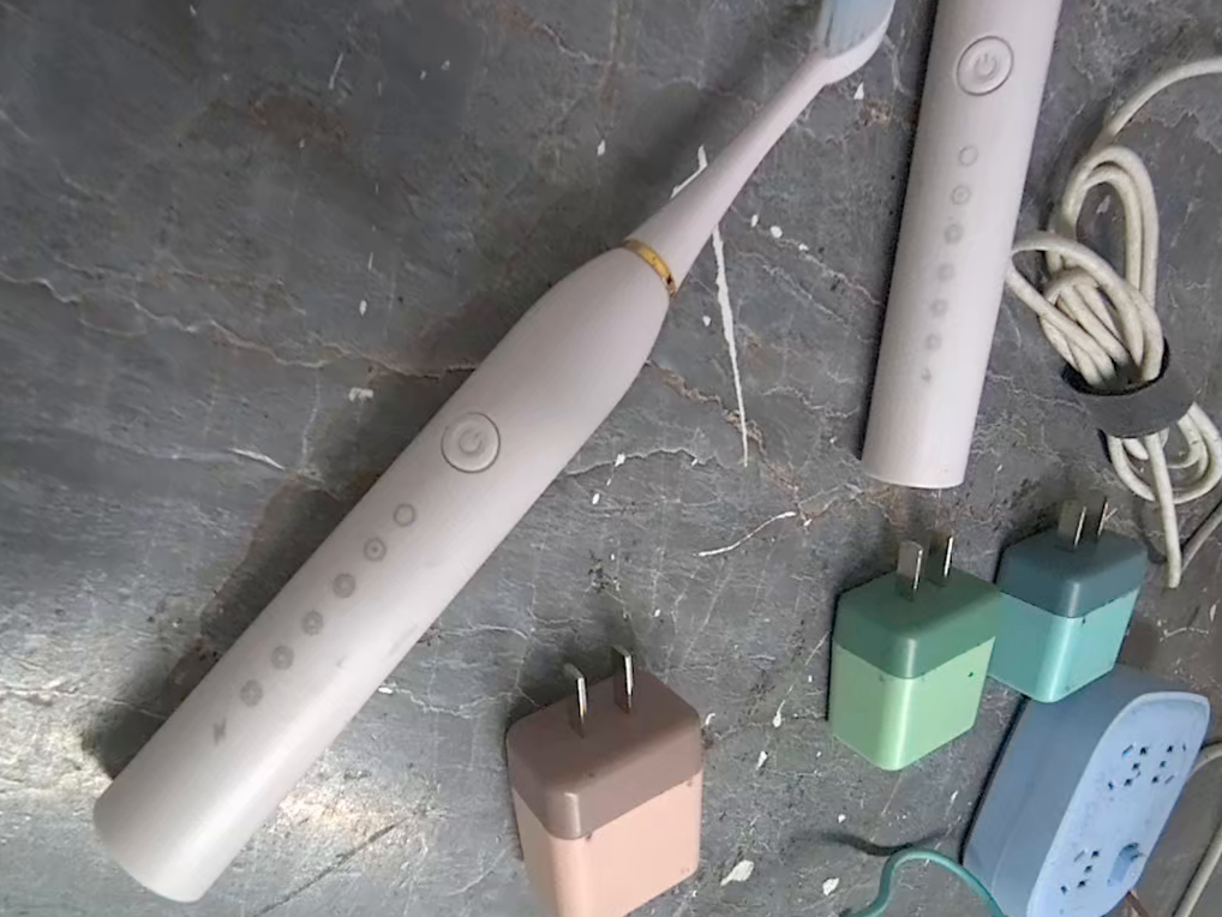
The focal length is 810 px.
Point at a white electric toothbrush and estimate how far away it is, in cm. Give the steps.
Pixel: (407, 541)
Edges: (474, 373), (572, 458)
Apparent span = √((572 − 474)² + (458 − 373)²) = 130 px
Real span ≈ 2.3 cm
Distance from the camera = focal length × real span / apparent span = 810 × 2.3 / 130 = 14.3 cm
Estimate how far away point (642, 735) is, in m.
0.180
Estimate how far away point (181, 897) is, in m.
0.137
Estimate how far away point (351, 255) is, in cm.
14.1
